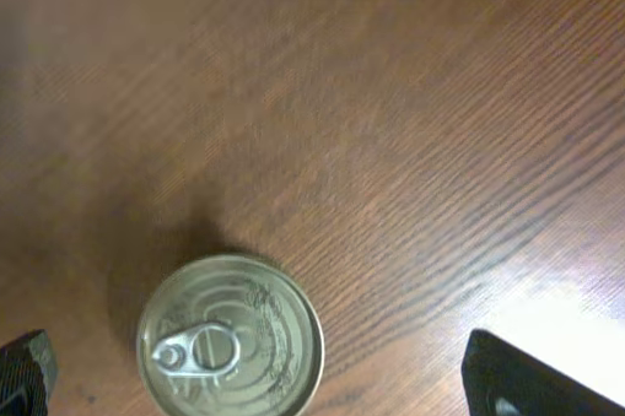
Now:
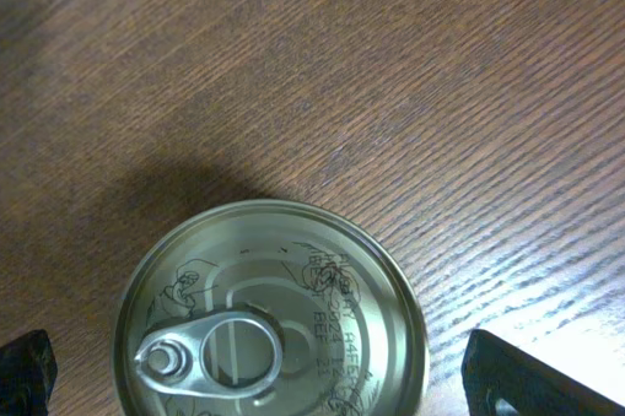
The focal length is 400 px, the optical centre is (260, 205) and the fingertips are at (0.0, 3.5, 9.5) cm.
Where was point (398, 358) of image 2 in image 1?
[308, 343]
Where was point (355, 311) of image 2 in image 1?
[280, 316]
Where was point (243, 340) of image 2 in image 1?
[215, 340]
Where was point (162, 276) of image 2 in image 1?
[165, 306]
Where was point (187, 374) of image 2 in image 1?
[184, 363]
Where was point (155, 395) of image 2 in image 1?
[166, 377]
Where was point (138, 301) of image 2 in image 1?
[151, 321]
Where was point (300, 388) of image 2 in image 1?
[252, 366]
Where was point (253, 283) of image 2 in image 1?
[218, 305]
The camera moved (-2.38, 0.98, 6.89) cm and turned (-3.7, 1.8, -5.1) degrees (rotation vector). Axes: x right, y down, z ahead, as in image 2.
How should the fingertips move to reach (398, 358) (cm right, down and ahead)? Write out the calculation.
Same point in image 1: (308, 343)
Lens distortion: small
Corrected for the turn = (308, 343) rotated by (3.7, -1.8, 5.1) degrees = (283, 317)
Disparity in x = 283 − 398 = -115 px
Pixels from centre = 283 − 260 = 23 px
Depth = (focal length × move right − pixels from centre × move ahead) ÷ disparity = (400 × (-2.38) − 23 × 6.89) ÷ (-115) = (-952 − 158.47) ÷ (-115) = -1110.47 ÷ (-115) = 9.7 cm
Right of the camera = (x − centre x) × depth ÷ focal length = (398 − 260) × 9.7 ÷ 400 = 3.3 cm
Down from the camera = (y − centre y) × depth ÷ focal length = (358 − 205) × 9.7 ÷ 400 = 3.7 cm
From the fingertips = (right, down, depth) − fingertips = (3.3, 3.7, 9.7) − (0.0, 3.5, 9.5) = (3.3, 0.2, 0.2) cm
Would the fingertips close on that exact spot? maybe
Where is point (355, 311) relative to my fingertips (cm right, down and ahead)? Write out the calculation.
Same point in image 1: (280, 316)
Lens distortion: small
Corrected for the turn = (280, 316) rotated by (3.7, -1.8, 5.1) degrees = (259, 289)
Disparity in x = 259 − 355 = -96 px
Pixels from centre = 259 − 260 = -1 px
Depth = (focal length × move right − pixels from centre × move ahead) ÷ disparity = (400 × (-2.38) − (-1) × 6.89) ÷ (-96) = (-952 − (-6.89)) ÷ (-96) = -945.11 ÷ (-96) = 9.8 cm
Right of the camera = (x − centre x) × depth ÷ focal length = (355 − 260) × 9.8 ÷ 400 = 2.3 cm
Down from the camera = (y − centre y) × depth ÷ focal length = (311 − 205) × 9.8 ÷ 400 = 2.6 cm
From the fingertips = (right, down, depth) − fingertips = (2.3, 2.6, 9.8) − (0.0, 3.5, 9.5) = (2.3, -0.9, 0.3) cm
Would the fingertips close on that exact spot? maybe
